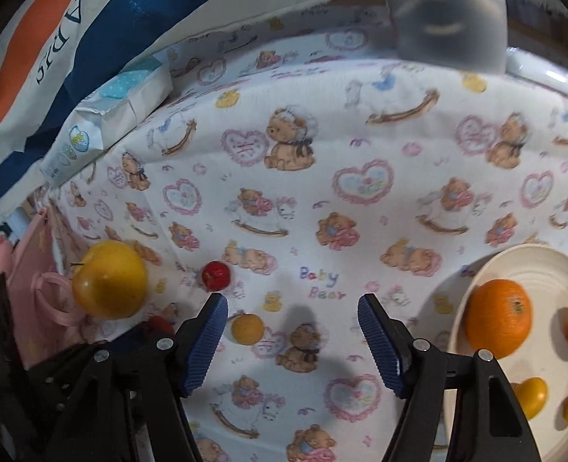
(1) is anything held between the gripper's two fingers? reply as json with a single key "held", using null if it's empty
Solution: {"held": null}
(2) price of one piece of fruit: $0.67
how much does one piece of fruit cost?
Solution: $0.67
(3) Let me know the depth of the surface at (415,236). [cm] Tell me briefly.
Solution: Somewhere near 14.6 cm.
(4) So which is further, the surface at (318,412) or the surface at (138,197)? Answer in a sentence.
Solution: The surface at (138,197) is the farther one.
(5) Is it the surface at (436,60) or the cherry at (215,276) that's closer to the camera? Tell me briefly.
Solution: The surface at (436,60), I think.
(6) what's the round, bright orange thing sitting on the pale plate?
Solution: it looks like an orange or a similar citrus fruit.
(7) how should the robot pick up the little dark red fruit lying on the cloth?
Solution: close the fingers slowly around its sides with a light grip so it doesn't get squashed or roll away.
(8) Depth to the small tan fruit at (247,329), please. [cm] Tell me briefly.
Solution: Close to 15.2 cm.
